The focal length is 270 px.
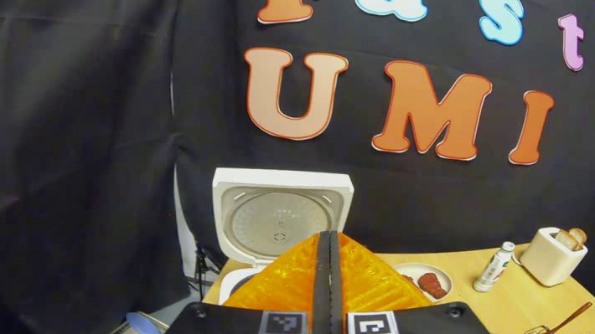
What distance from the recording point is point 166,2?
0.669 meters

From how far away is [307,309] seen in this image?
0.286 ft

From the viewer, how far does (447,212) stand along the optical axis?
2.699 ft

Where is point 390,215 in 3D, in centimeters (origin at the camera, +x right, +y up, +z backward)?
(31.2, -19.7, -86.7)

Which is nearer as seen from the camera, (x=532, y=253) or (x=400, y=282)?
(x=400, y=282)

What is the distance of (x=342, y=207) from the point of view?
465mm

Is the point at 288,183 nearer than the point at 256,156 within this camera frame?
Yes

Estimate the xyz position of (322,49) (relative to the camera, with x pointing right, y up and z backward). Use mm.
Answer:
(69, 396, -728)

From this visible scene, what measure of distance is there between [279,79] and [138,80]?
452 millimetres

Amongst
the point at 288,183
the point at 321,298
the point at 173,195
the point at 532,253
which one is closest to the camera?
the point at 321,298

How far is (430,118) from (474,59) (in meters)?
0.266

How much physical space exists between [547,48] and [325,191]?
959 millimetres

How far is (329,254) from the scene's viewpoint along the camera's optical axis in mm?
129

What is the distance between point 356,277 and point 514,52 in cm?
94.7

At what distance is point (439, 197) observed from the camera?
0.810 meters

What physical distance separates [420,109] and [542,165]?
1.899ft

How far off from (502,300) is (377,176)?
62.8 centimetres

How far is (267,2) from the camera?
70.6 cm

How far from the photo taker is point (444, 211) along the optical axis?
2.702ft

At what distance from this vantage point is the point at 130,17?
545 millimetres

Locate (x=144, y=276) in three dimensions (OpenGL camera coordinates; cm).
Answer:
(-57.1, -48.4, -80.3)

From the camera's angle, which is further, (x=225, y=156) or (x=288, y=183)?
(x=225, y=156)

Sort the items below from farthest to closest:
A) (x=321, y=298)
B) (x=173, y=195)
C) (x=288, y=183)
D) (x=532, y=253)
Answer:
(x=173, y=195)
(x=532, y=253)
(x=288, y=183)
(x=321, y=298)
